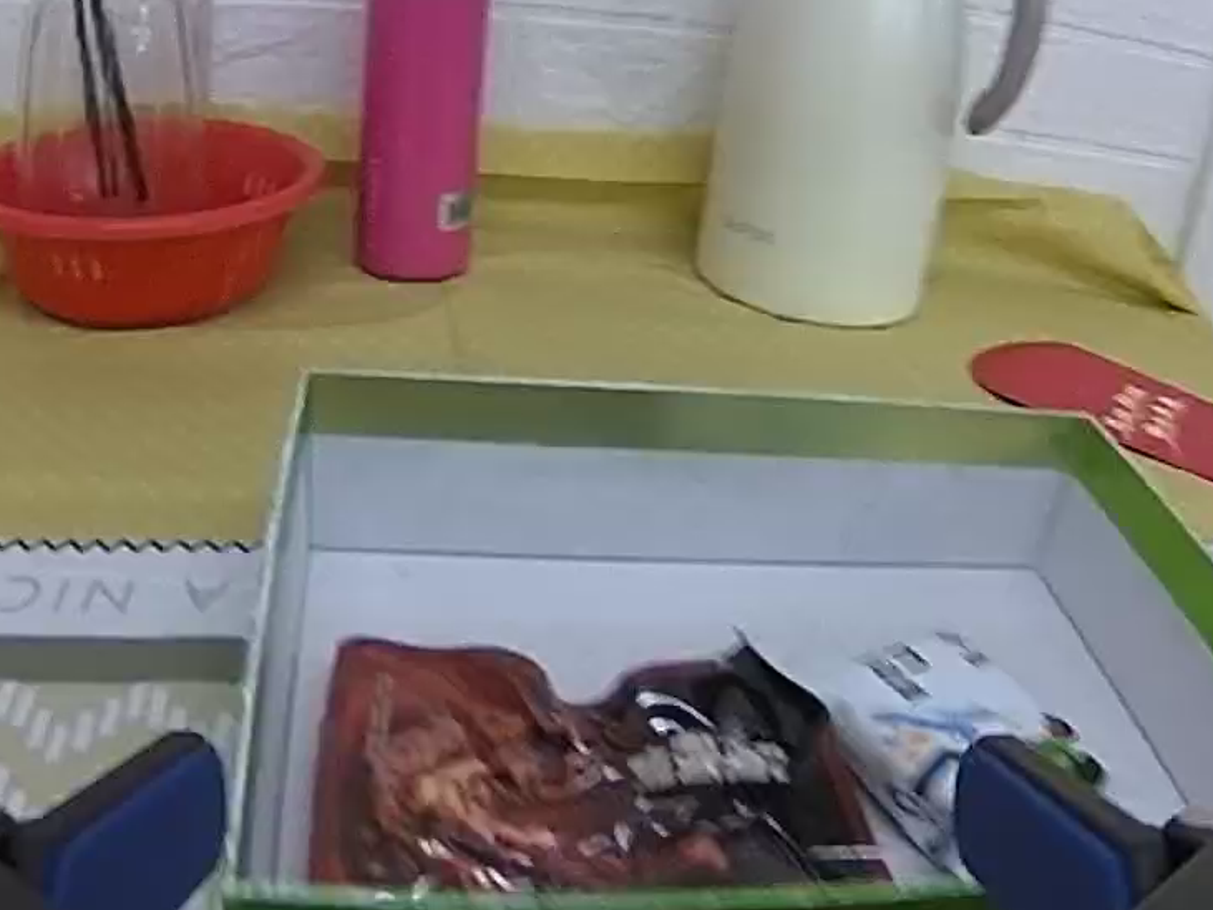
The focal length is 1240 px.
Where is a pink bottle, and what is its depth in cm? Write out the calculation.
Location: (422, 88)
Edges: (362, 84), (483, 91)
Size in the image = sqrt((483 - 362)^2 + (91 - 84)^2) = 121 px
Physical size: about 6.2 cm
Distance from the camera = focal length * physical size / size in the image = 1240 * 6.2 / 121 = 63.5 cm
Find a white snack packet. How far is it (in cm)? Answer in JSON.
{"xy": [925, 699], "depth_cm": 34.8}
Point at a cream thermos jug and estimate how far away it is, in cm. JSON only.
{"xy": [842, 93], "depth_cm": 61.4}
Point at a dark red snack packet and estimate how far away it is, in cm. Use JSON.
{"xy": [560, 774], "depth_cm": 31.7}
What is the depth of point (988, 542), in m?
0.45
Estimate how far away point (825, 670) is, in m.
0.36
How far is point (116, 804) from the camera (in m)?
0.12
